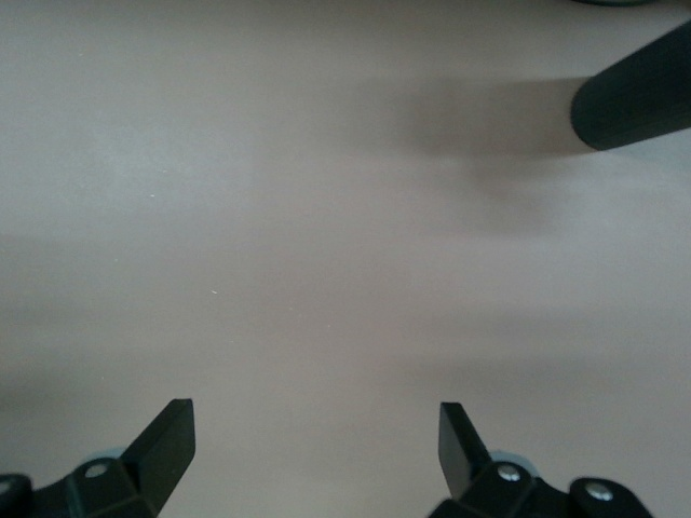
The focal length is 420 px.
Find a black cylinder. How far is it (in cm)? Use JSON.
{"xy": [637, 101], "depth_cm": 40.1}
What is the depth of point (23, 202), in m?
0.526
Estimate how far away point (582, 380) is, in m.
0.563
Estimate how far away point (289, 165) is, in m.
0.529
